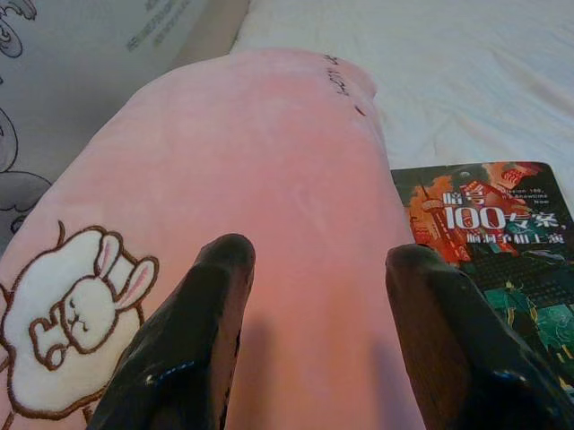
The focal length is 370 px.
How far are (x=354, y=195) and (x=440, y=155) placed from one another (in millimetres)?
208

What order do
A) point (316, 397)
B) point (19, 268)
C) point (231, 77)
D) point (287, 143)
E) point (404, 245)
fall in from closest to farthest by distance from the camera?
point (404, 245), point (316, 397), point (19, 268), point (287, 143), point (231, 77)

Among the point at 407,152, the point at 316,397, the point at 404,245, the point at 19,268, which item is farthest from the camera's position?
the point at 407,152

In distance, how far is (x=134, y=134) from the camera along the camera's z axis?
226 millimetres

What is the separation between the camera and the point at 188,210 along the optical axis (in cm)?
18.0

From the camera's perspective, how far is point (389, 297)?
0.345 feet

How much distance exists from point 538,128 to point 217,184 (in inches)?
13.55

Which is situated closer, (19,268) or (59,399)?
(59,399)

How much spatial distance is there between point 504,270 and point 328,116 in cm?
16.6

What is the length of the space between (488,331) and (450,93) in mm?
438

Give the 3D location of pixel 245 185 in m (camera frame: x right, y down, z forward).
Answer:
(-0.024, -0.015, 0.190)

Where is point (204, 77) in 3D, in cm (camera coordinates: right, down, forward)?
(-6.4, -10.2, 27.1)

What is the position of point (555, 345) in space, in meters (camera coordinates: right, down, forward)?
(0.161, 0.080, 0.223)

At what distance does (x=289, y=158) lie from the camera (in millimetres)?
203

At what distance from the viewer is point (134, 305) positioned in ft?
0.506

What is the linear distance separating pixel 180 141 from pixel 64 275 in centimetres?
9.5

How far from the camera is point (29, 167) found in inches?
10.94

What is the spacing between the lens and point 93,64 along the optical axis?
363mm

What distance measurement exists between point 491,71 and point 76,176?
1.579 feet

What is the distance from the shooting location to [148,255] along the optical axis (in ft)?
0.546

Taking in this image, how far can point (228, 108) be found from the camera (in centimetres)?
23.7

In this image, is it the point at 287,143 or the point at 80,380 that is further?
the point at 287,143
